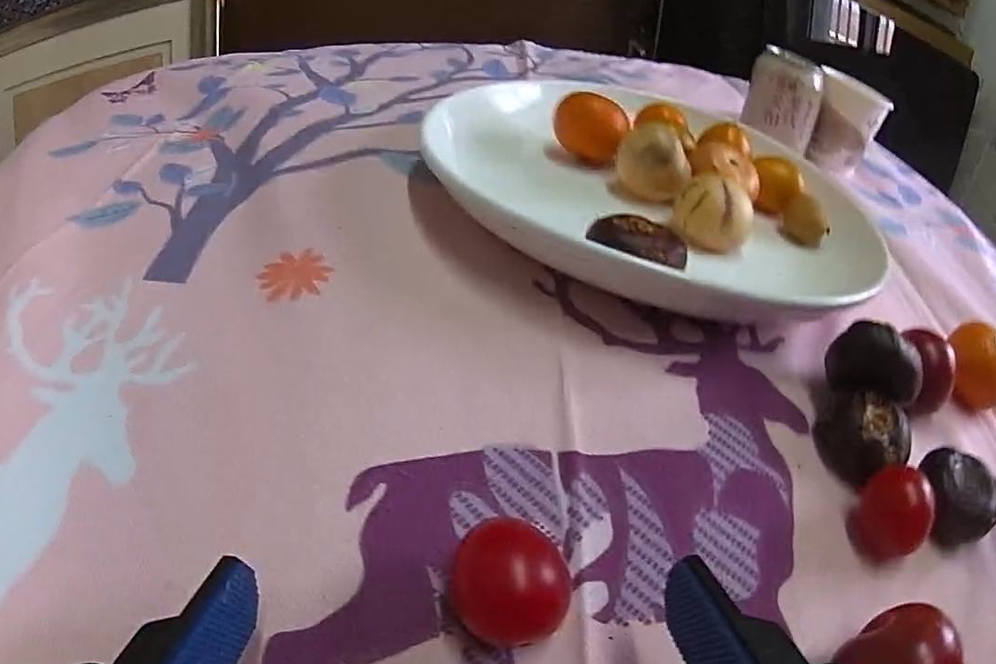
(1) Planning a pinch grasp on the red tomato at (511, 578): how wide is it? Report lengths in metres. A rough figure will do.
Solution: Maybe 0.03 metres.
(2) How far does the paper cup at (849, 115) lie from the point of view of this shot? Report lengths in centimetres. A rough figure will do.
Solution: Estimated at 34 centimetres.
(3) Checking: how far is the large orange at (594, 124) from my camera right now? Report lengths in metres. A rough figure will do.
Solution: Somewhere near 0.28 metres.
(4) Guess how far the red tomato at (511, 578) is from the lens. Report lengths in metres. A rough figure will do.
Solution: Close to 0.12 metres.
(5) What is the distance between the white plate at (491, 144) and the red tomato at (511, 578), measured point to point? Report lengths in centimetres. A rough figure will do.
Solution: That's roughly 26 centimetres.
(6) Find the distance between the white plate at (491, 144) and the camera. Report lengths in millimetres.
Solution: That's 296 millimetres.
